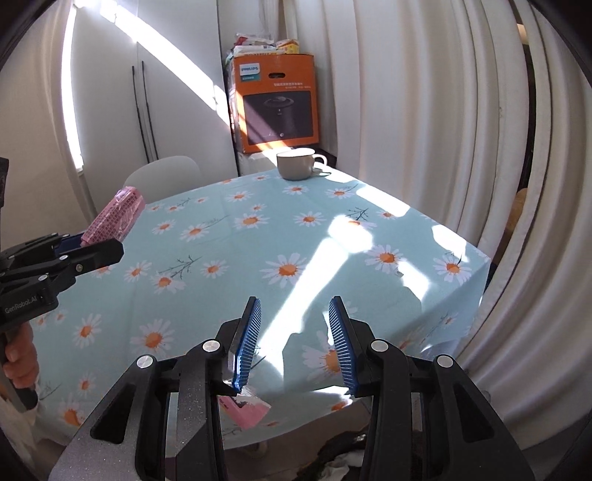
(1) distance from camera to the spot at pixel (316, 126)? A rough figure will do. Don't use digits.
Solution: one hundred thirteen centimetres
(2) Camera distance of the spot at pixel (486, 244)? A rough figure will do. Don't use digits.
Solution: forty-nine centimetres
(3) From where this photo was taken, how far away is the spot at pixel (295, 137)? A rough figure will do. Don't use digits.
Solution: one hundred thirteen centimetres
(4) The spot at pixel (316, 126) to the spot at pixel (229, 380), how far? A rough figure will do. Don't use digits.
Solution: one hundred twenty-nine centimetres
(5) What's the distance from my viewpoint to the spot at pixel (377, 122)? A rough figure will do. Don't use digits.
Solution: seventy-eight centimetres
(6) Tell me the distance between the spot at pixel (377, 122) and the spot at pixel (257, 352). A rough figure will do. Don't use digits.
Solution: ninety-three centimetres
